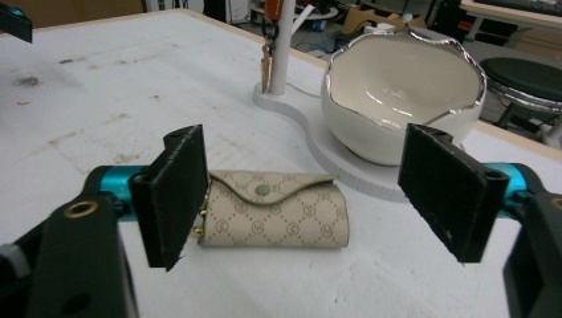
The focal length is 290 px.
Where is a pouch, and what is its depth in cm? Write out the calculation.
Pixel: (276, 211)
Opposite edges: (272, 246), (273, 172)
Size in the image = sqrt((273 - 272)^2 + (246 - 172)^2) = 74 px
Physical size: about 5.6 cm
Distance from the camera = focal length * physical size / size in the image = 290 * 5.6 / 74 = 21.9 cm
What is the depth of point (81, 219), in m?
0.064
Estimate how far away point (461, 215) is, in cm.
8.1
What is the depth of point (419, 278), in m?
0.200
